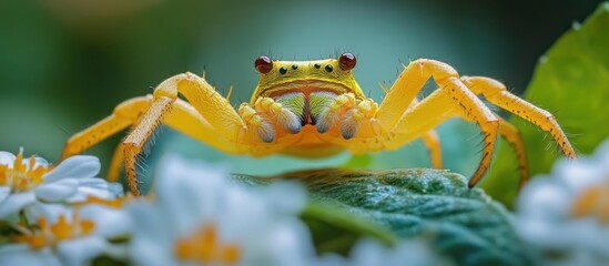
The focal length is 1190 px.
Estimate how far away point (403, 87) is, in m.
0.053
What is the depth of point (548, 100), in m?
0.049
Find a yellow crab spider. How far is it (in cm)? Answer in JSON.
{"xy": [320, 115], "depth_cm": 5.1}
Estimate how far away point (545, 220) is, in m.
0.030
